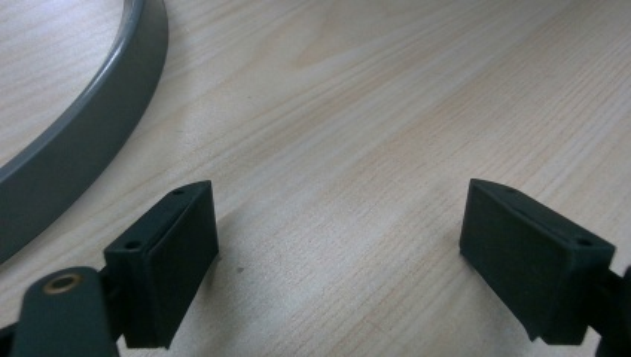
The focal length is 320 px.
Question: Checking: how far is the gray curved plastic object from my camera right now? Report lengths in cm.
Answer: 9.9 cm

